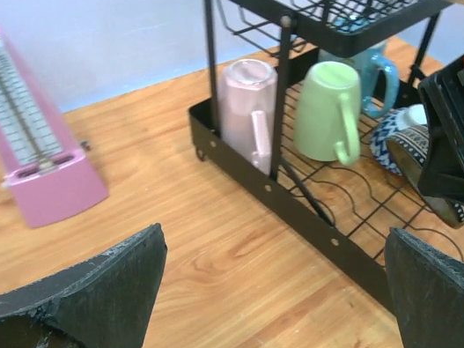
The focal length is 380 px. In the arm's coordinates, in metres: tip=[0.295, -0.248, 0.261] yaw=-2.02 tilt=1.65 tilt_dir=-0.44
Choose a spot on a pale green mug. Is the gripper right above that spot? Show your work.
Pale green mug: at (327, 109)
Going straight down, the gripper lands: below the image
Error right in the image ≈ 0.064 m
Error up in the image ≈ 0.280 m
Image right, in the arm's axes = (cos(yaw), sin(yaw)) = (cos(-2.02), sin(-2.02)) = (-0.434, -0.901)
Image up, in the arm's axes = (-sin(yaw), cos(yaw)) = (0.901, -0.434)
Move = error right · image right + error up · image up = 0.064 · (-0.434, -0.901) + 0.280 · (0.901, -0.434) = (0.225, -0.179) m
Target = tip + move = (0.295, -0.248) + (0.225, -0.179) = (0.520, -0.427) m
Length of the move = √(0.225² + (-0.179)²) = 0.288 m
Lined up (within 0.02 m)? 0.288 ≥ 0.02, so no
